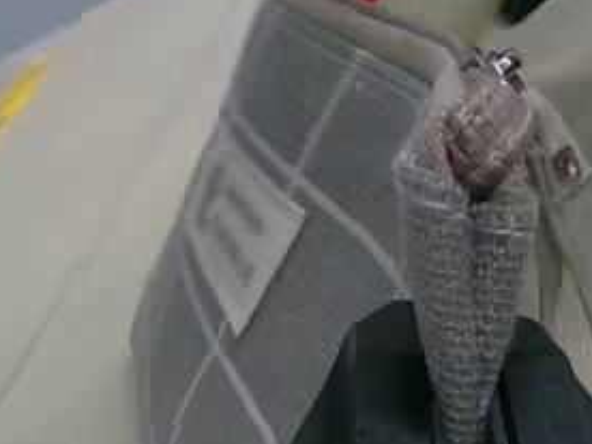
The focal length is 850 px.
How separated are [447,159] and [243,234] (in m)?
0.120

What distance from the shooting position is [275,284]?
169mm

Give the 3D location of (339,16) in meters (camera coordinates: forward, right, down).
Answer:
(0.162, 0.008, -0.039)

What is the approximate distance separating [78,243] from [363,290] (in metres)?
0.309

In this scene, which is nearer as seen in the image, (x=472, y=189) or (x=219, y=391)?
(x=472, y=189)

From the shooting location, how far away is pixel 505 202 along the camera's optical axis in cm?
7.0

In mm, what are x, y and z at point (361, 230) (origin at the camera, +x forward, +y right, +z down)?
(142, 11, 2)

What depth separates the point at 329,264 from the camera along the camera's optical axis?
15.0 cm

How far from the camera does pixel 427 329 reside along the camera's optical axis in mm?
70

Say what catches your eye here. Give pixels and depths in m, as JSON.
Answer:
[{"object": "white label", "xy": [243, 213], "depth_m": 0.191}]

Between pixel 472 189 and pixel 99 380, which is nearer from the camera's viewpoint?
pixel 472 189

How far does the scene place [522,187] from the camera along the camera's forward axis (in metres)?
0.071

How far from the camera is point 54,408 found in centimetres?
31.6

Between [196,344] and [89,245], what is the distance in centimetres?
22.3

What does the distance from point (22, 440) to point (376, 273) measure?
0.726 feet

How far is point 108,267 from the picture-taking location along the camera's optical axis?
0.382 meters

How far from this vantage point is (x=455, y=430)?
0.220ft
